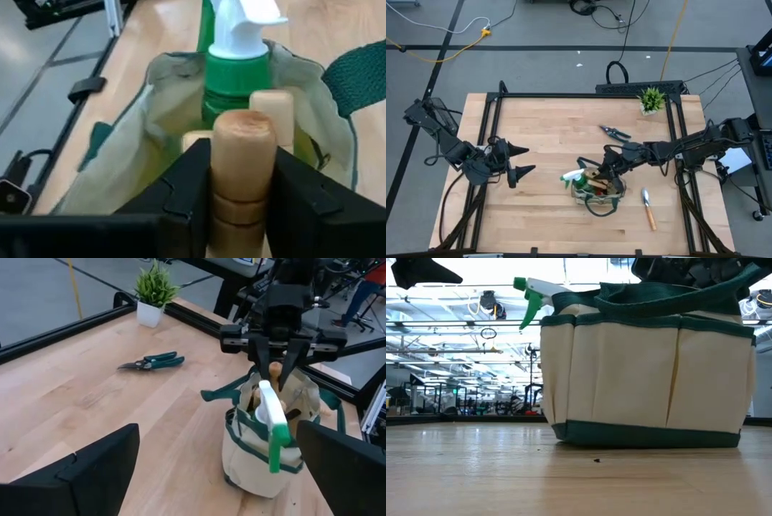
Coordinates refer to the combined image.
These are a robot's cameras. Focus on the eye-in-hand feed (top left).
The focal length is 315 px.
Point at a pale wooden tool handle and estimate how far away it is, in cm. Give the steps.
Location: (241, 162)
Endpoints: (212, 189), (268, 191)
Span in the image = √((268 − 212)² + (191 − 189)²) = 56 px
True span ≈ 1.5 cm
Depth = focal length × true span / span in the image = 315 × 1.5 / 56 = 8.4 cm
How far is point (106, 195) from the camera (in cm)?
13.2
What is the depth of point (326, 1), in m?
0.406
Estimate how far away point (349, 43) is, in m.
0.341
